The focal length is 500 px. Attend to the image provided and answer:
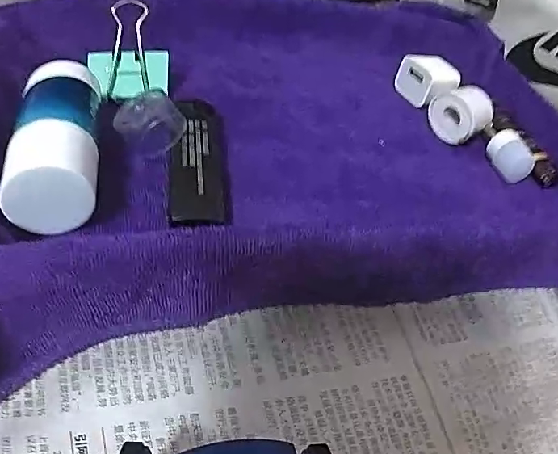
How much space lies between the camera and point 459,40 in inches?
13.27

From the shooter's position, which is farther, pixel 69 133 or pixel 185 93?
pixel 185 93

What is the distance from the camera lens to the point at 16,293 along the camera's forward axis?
0.127 meters

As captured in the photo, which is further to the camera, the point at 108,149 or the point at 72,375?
the point at 108,149

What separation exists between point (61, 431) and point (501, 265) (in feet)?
0.573

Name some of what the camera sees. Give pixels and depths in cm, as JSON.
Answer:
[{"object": "green binder clip", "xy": [130, 65], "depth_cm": 23.7}, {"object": "black bar", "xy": [201, 162], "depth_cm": 20.0}, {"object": "newspaper", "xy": [314, 401], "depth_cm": 15.6}, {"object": "white-and-blue bottle", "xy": [52, 150], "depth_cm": 15.8}]

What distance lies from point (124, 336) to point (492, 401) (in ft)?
0.455

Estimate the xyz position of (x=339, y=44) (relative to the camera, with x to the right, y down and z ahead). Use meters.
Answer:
(0.042, -0.124, 0.318)

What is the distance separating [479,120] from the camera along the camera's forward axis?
0.267 metres

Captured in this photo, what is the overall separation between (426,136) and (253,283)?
16.5cm

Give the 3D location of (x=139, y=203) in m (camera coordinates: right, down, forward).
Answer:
(-0.055, -0.011, 0.194)

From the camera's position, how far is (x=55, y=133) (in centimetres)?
16.4

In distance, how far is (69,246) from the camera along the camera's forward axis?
13.2 cm

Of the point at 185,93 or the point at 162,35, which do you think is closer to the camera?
the point at 185,93

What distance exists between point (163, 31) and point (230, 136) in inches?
3.90

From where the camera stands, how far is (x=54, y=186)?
15.8 centimetres

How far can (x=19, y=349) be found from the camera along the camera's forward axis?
0.135 m

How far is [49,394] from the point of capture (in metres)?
0.137
